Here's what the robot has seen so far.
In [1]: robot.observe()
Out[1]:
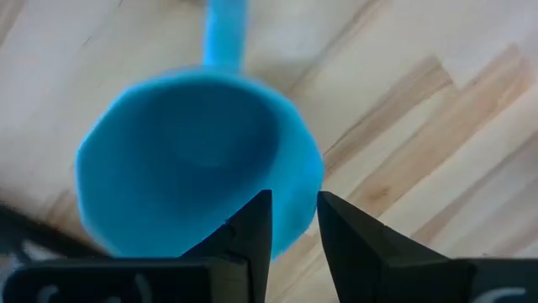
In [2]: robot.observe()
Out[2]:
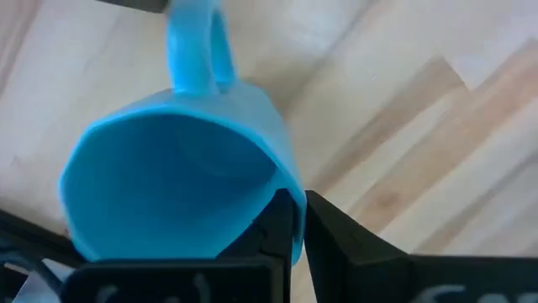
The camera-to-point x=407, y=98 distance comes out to 0.21 metres.
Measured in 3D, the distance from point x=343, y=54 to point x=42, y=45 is 0.19 metres.
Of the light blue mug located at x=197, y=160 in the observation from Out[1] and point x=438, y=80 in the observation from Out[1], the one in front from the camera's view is the light blue mug located at x=197, y=160 in the observation from Out[1].
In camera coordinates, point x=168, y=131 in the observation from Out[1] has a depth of 0.16 metres.
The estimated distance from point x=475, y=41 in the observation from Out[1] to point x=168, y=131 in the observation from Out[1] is 0.24 metres.
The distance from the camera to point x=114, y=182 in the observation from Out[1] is 0.11 metres.
